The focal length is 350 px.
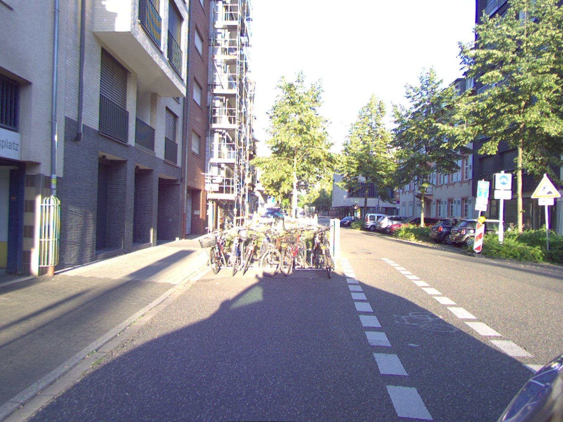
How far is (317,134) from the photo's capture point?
13199 mm

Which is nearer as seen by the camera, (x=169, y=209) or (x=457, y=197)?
(x=169, y=209)

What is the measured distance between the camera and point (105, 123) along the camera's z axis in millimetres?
9459

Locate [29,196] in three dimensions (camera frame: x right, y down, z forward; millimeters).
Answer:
(-5160, -278, 6835)

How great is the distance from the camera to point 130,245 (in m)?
11.1

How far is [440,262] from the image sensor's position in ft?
34.9

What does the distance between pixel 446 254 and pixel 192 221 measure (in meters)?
13.7

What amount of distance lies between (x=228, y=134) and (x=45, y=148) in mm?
17089

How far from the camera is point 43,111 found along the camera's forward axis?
6858mm

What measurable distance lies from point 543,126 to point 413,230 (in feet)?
36.9

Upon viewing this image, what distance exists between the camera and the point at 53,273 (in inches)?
276

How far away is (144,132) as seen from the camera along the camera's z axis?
1296cm

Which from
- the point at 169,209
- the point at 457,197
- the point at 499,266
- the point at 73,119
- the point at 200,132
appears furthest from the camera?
the point at 457,197

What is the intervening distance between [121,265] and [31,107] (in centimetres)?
387

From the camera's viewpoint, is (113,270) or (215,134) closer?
(113,270)

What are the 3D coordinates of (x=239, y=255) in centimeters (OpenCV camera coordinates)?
(-111, 114, 920)

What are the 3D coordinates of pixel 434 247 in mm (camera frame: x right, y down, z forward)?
(7251, 1639, 17101)

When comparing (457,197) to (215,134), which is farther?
(457,197)

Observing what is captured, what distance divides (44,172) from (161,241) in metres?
8.53

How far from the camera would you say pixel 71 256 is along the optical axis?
26.2 feet

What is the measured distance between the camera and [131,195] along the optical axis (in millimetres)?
11090

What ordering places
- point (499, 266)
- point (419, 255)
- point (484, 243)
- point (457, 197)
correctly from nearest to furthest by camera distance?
1. point (499, 266)
2. point (419, 255)
3. point (484, 243)
4. point (457, 197)

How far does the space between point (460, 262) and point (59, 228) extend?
35.7 feet
